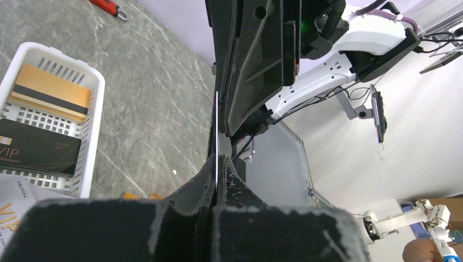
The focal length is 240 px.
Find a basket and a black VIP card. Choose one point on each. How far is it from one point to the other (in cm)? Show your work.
Basket: at (42, 57), depth ≈ 32.1 cm
Black VIP card: at (39, 151), depth ≈ 28.2 cm
Offset across the image ≈ 13.0 cm
Depth offset = 32.1 - 28.2 = 3.9 cm
Straight-line distance = sqrt(offset across the image^2 + depth offset^2) = sqrt(13.0^2 + 3.9^2) = 13.6 cm
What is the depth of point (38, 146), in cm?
28.3
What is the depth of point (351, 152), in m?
1.490
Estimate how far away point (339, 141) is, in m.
1.398
